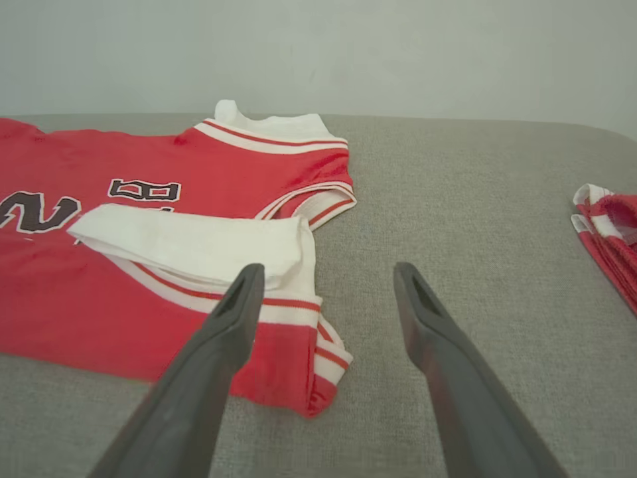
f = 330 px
1. I need to know which of the garment at pixel (48, 286) and the surface at (290, 74) is farther from the camera.
the surface at (290, 74)
2. Give me the difference in range between the surface at (62, 122) and the surface at (85, 153), the first being farther. Give it in centimeters.
approximately 10.2 cm
3. Any idea how far the garment at pixel (48, 286) is from the surface at (62, 122)? Give it in centimeters.
approximately 31.7 cm
